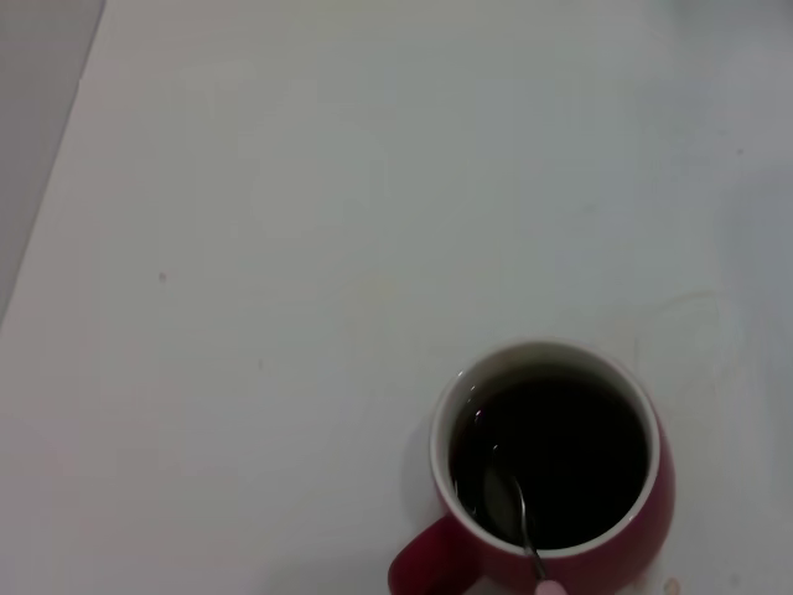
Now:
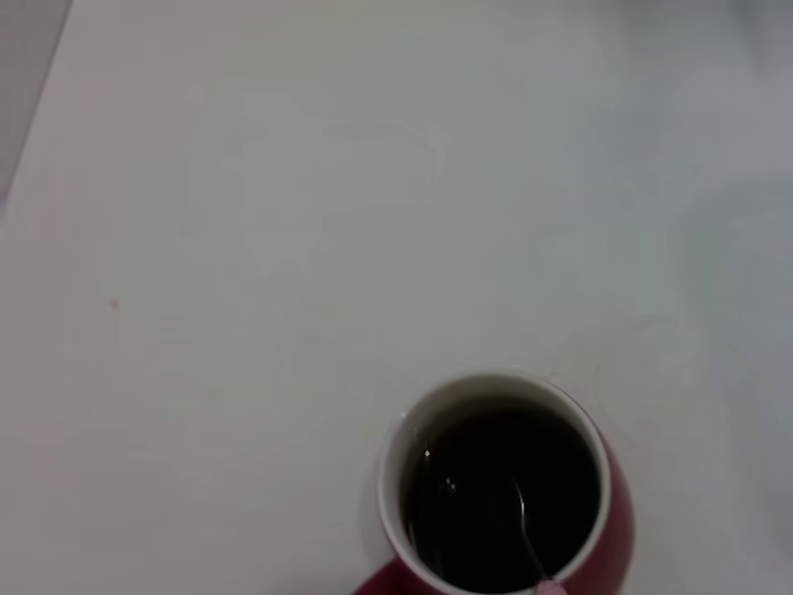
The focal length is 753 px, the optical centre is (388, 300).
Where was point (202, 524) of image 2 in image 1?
[250, 486]
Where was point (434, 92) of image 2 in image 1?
[476, 69]
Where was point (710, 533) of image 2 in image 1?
[750, 501]
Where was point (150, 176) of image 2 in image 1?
[194, 150]
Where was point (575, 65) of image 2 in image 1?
[618, 43]
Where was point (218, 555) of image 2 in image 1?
[266, 516]
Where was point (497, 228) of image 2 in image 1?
[539, 204]
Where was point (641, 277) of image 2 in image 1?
[683, 252]
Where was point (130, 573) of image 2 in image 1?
[181, 531]
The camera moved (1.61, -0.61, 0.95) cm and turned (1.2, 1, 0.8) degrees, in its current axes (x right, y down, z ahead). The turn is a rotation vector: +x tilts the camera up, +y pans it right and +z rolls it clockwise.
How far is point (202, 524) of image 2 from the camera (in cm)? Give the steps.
In image 1: (250, 486)
Lens distortion: small
Corrected for the turn = (250, 486) rotated by (-1.2, -1, -0.8) degrees = (238, 505)
Shift in x = 238 − 202 = 36 px
Pixels from centre = 238 − 388 = -150 px
Depth = (focal length × move right − pixels from centre × move ahead) / shift = (753 × 1.61 − (-150) × 0.95) / 36 = (1212.33 − (-142.5)) / 36 = 1354.83 / 36 = 37.6 cm
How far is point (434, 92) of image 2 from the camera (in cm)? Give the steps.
In image 1: (476, 69)
Lens distortion: small
Corrected for the turn = (476, 69) rotated by (-1.2, -1, -0.8) degrees = (459, 85)
Shift in x = 459 − 434 = 25 px
Pixels from centre = 459 − 388 = 71 px
Depth = (focal length × move right − pixels from centre × move ahead) / shift = (753 × 1.61 − 71 × 0.95) / 25 = (1212.33 − 67.45) / 25 = 1144.88 / 25 = 45.8 cm
